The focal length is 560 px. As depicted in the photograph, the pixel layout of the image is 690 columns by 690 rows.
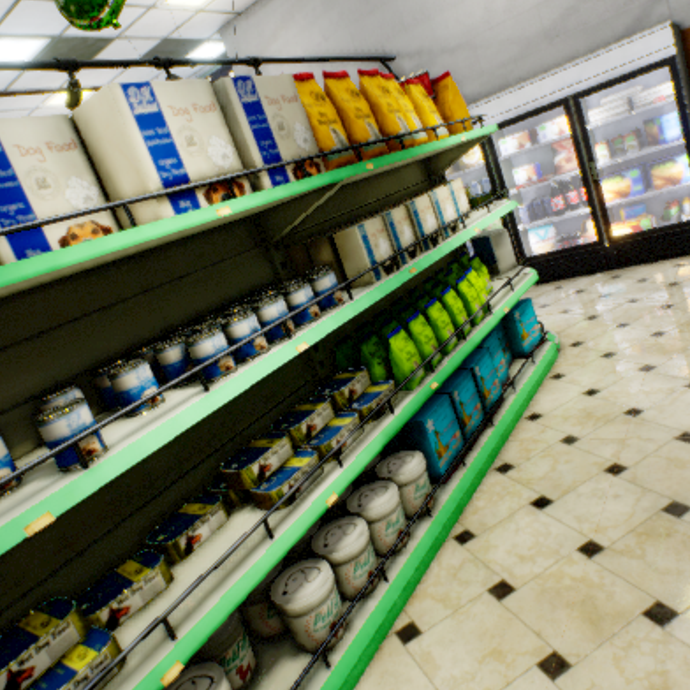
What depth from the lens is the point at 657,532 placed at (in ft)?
8.07

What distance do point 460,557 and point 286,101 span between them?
229 centimetres

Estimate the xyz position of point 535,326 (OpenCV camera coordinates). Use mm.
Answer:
(1561, -157, 4566)

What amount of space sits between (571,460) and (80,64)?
14.1ft

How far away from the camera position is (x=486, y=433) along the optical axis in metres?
3.52

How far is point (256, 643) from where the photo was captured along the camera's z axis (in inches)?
98.2

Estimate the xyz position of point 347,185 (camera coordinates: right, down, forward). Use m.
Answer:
(0.02, -1.05, 3.67)

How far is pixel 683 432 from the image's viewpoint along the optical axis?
307 centimetres

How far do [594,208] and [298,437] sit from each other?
16.9 feet

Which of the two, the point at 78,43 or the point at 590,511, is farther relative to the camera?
the point at 78,43

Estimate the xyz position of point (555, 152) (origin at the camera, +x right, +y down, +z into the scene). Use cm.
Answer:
(250, -230, 660)

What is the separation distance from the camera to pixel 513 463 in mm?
3379

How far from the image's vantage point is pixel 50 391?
204 centimetres

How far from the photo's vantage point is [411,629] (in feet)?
8.05

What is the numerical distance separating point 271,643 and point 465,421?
5.33 feet

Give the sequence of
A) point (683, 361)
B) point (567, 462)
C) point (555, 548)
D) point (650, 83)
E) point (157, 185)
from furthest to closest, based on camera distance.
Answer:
point (650, 83)
point (683, 361)
point (567, 462)
point (555, 548)
point (157, 185)

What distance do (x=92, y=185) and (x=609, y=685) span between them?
247cm

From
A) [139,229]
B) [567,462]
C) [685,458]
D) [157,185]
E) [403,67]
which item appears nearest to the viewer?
[139,229]

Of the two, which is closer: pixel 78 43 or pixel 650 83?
pixel 650 83

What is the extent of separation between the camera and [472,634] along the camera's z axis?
2.31 meters

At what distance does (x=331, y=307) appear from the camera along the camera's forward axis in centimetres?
257

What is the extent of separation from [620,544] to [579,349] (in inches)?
95.6
